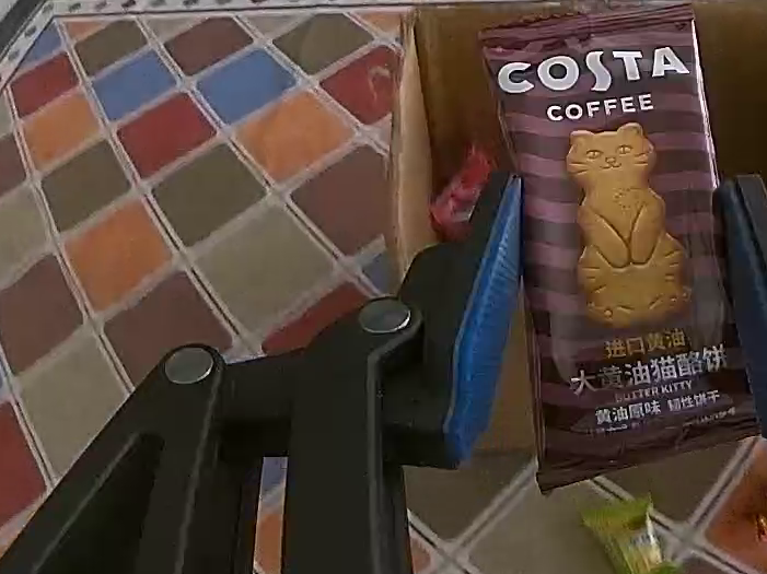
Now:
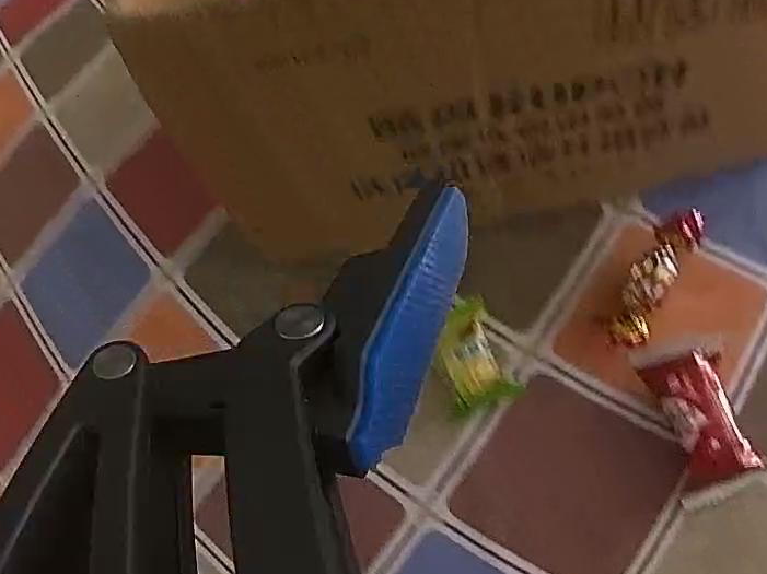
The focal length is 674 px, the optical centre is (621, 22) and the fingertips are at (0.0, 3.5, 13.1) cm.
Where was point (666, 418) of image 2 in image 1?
out of view
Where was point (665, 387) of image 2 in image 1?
out of view
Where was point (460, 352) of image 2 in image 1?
[635, 541]
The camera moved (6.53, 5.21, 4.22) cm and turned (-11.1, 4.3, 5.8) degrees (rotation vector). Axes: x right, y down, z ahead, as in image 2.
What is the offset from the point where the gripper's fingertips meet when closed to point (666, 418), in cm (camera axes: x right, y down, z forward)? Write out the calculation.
Same point in image 1: out of view, so can't triangulate
Depth ≈ 21.8 cm
Right of the camera ≈ 1.7 cm
Down from the camera ≈ 14.7 cm
Offset = (right, down, depth) - fingertips = (1.7, 14.7, 21.8) - (0.0, 3.5, 13.1) = (1.7, 11.2, 8.7) cm
Would closing now pinch that exact spot? no
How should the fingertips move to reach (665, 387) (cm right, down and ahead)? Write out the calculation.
Same point in image 1: out of view, so can't triangulate
Depth ≈ 21.3 cm
Right of the camera ≈ 1.6 cm
Down from the camera ≈ 12.9 cm
Offset = (right, down, depth) - fingertips = (1.6, 12.9, 21.3) - (0.0, 3.5, 13.1) = (1.6, 9.4, 8.2) cm
Would closing now pinch that exact spot? no
